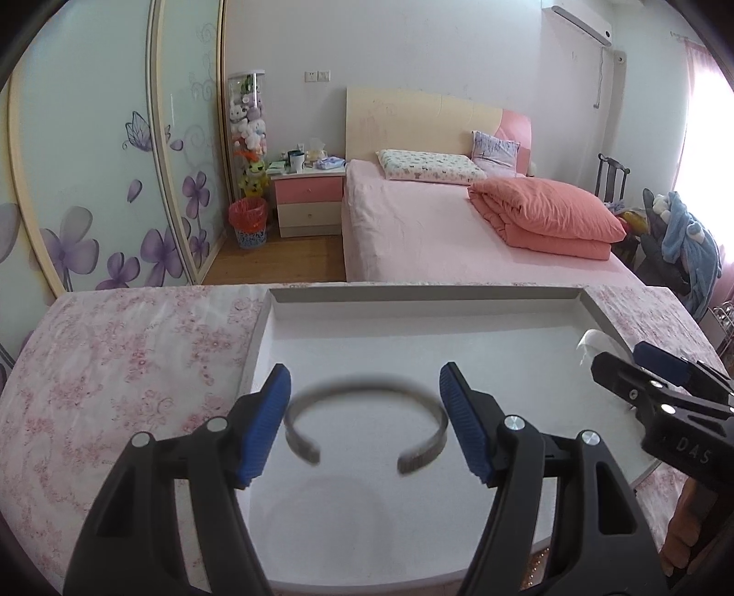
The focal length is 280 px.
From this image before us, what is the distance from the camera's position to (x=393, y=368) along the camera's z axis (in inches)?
8.11

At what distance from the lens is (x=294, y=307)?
22.9 cm

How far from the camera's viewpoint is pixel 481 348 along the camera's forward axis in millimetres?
223

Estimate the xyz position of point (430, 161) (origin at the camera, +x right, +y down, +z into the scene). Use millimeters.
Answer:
(407, -861, 1582)

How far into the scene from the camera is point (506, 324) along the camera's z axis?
243 mm

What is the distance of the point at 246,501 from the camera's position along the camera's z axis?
119 mm

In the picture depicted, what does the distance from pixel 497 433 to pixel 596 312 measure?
10.33 inches

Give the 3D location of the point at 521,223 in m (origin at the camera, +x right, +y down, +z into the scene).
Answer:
(0.599, -0.291, 0.942)

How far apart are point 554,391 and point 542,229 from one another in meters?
0.977

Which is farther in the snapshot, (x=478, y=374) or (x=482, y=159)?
(x=482, y=159)

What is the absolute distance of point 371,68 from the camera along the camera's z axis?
145.4cm

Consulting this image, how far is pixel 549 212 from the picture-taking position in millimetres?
904

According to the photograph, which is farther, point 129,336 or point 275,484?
point 129,336

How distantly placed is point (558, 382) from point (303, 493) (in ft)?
0.705

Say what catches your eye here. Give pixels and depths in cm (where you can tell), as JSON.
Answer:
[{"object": "nightstand", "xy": [310, 202], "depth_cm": 170.8}, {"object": "silver open cuff bracelet", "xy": [367, 424]}, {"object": "pink bed", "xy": [459, 239], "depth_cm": 103.9}, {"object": "white shallow tray", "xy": [427, 296], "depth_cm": 23.8}, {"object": "clear bangle", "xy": [597, 339]}]

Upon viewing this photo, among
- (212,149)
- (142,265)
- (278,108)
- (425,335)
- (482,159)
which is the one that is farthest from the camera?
(482,159)

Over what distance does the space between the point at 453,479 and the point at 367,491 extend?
53mm

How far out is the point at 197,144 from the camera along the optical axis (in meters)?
1.249
